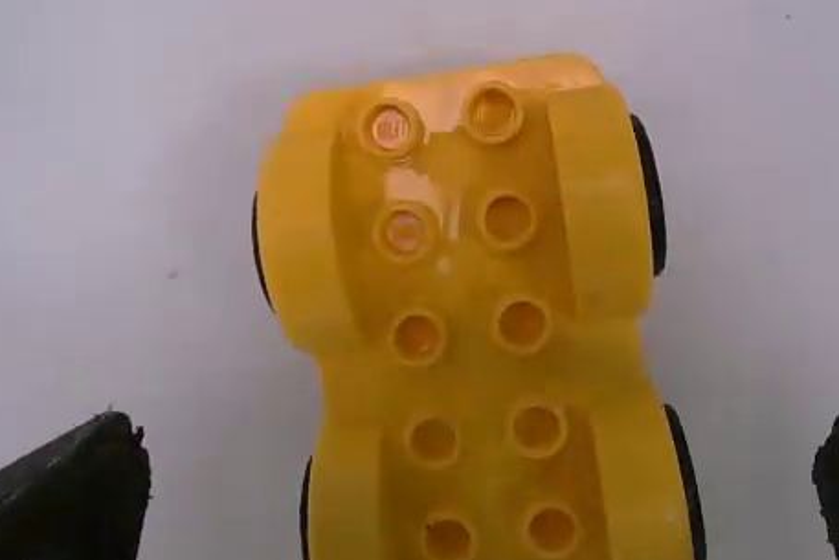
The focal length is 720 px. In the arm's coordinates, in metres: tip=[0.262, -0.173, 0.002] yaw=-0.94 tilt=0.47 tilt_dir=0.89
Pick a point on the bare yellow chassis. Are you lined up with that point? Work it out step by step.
Bare yellow chassis: pixel (480, 375)
Where the gripper would land: (487, 426)
Offset right in the image ≈ -0.001 m
Offset up in the image ≈ 0.008 m
Image right, in the arm's axes = (cos(yaw), sin(yaw)) = (cos(-0.94), sin(-0.94)) = (0.590, -0.808)
Image up, in the arm's axes = (-sin(yaw), cos(yaw)) = (0.808, 0.590)
Move = offset right × image right + offset up × image up = -0.001 × (0.590, -0.808) + 0.008 × (0.808, 0.590) = (0.006, 0.006) m
Goal = tip + move = (0.262, -0.173) + (0.006, 0.006) = (0.268, -0.167) m
Length of the move = √(0.006² + 0.006²) = 0.008 m
Lined up (within 0.02 m)? 0.008 < 0.02, so yes
